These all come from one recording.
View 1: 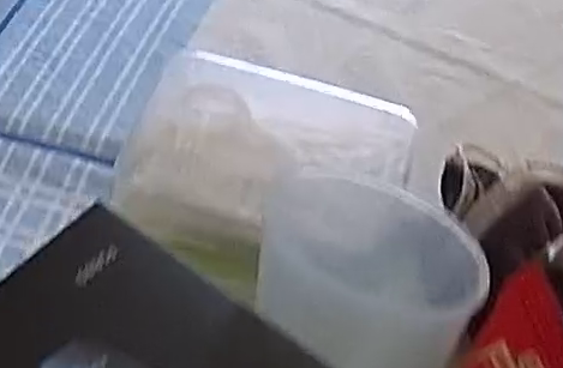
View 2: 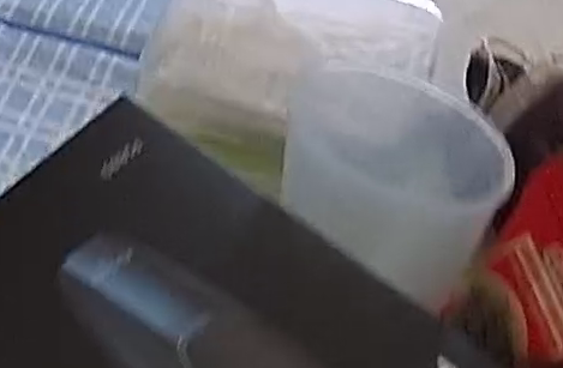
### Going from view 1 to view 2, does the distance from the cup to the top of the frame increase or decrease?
Decrease.

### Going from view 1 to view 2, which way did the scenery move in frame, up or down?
Up.

